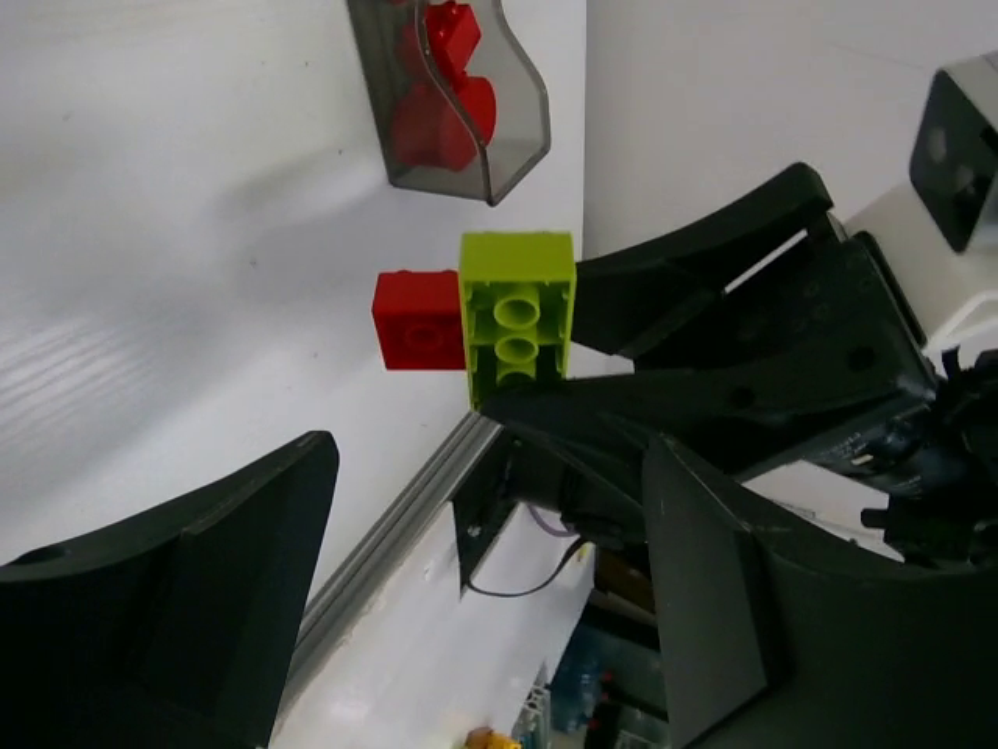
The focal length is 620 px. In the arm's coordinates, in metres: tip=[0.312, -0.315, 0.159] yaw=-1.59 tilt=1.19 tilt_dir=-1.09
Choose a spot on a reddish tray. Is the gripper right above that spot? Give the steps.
Reddish tray: at (509, 149)
Going straight down, the gripper lands at: (89, 354)
Error right in the image ≈ 0.229 m
Error up in the image ≈ 0.053 m
Image right, in the arm's axes = (cos(yaw), sin(yaw)) = (cos(-1.59), sin(-1.59)) = (-0.019, -1.000)
Image up, in the arm's axes = (-sin(yaw), cos(yaw)) = (1.000, -0.019)
Move = error right × image right + error up × image up = 0.229 × (-0.019, -1.000) + 0.053 × (1.000, -0.019) = (0.049, -0.230) m
Target = tip + move = (0.312, -0.315) + (0.049, -0.230) = (0.361, -0.545) m
Distance to move = √(0.049² + (-0.230)²) = 0.235 m
Lined up (within 0.02 m)? 0.235 ≥ 0.02, so no
